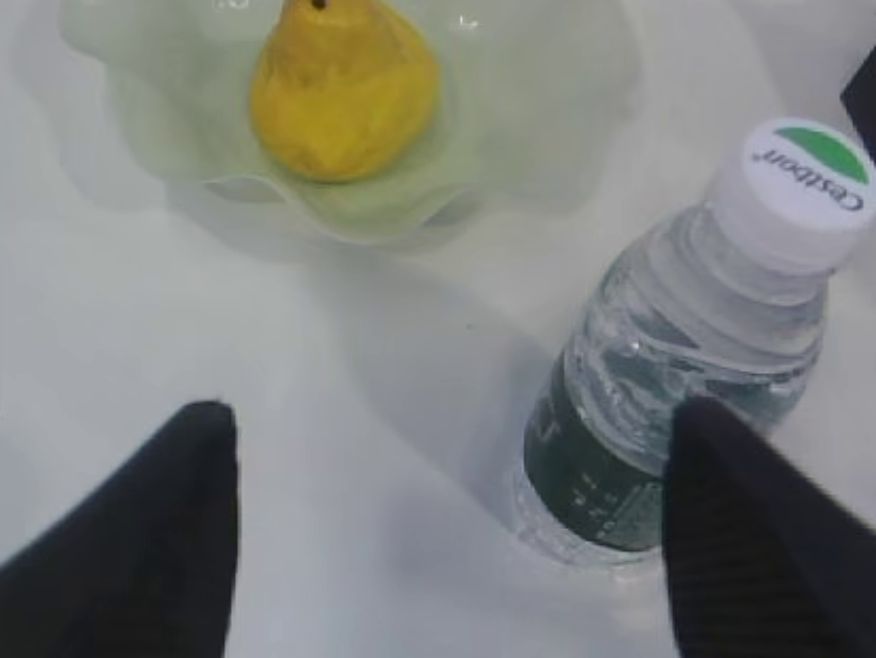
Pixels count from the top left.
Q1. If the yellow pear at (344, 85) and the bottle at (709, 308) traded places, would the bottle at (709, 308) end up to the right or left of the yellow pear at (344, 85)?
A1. left

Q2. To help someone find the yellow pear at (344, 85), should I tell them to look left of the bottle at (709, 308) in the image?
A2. yes

